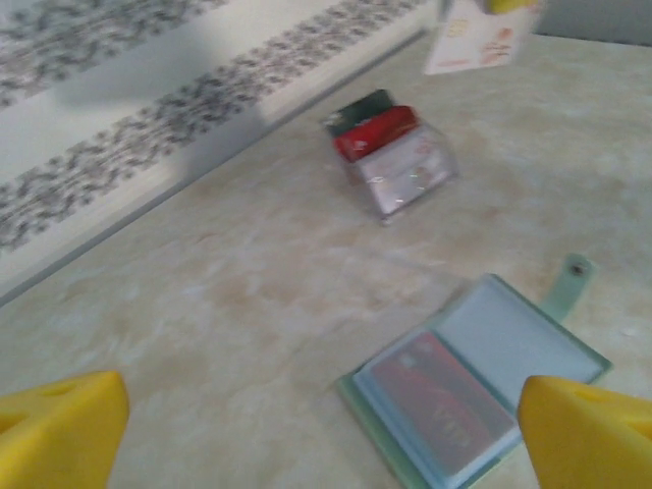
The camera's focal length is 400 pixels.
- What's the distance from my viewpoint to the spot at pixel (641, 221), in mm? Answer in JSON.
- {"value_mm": 345}
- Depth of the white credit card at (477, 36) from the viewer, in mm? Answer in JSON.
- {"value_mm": 233}
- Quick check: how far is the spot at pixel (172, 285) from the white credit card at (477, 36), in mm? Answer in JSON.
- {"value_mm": 350}
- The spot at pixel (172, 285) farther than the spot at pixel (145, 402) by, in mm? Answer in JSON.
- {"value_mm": 89}
